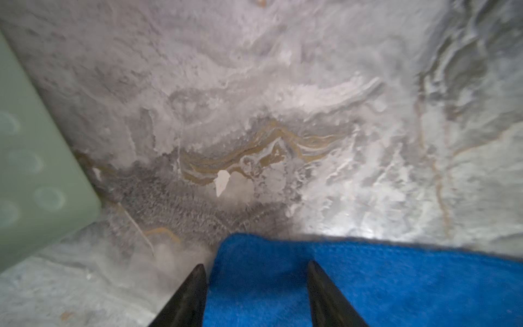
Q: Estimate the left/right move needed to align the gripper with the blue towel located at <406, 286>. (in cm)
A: right: 8.1 cm
